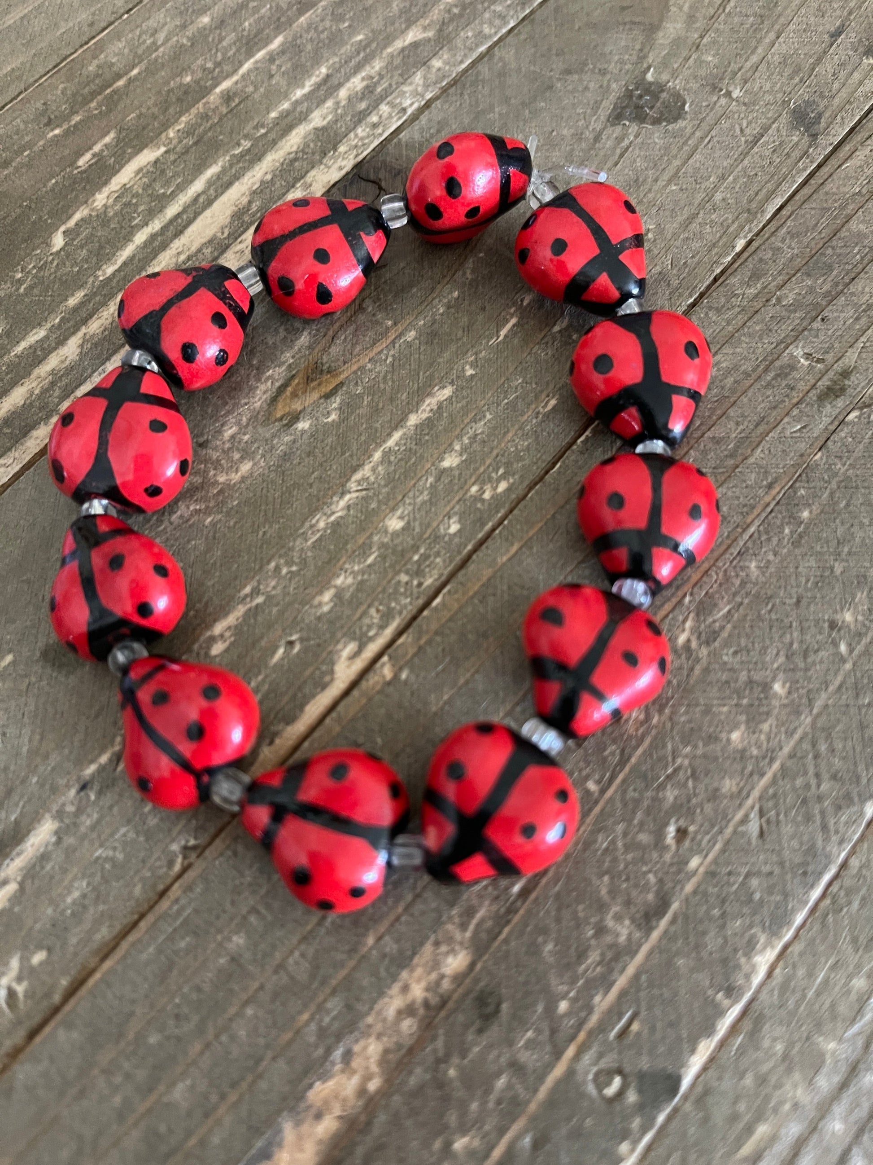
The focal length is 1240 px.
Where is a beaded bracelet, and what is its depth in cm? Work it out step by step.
Pixel: (561, 628)
Edge pixels: (264, 844), (532, 139)
Size in pixels = √((532 − 264)² + (844 − 139)²) = 754 px
Real size ≈ 8.0 cm
Distance = focal length × real size / size in pixels = 1240 × 8.0 / 754 = 13.2 cm
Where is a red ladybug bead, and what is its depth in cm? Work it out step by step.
Pixel: (329, 825)
Edge pixels: (318, 753), (343, 912)
Size in pixels = √((343 − 318)² + (912 − 753)²) = 161 px
Real size ≈ 1.6 cm
Distance = focal length × real size / size in pixels = 1240 × 1.6 / 161 = 12.3 cm
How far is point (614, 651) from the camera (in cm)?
12.6
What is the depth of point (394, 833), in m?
0.122
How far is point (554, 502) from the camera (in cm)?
14.1
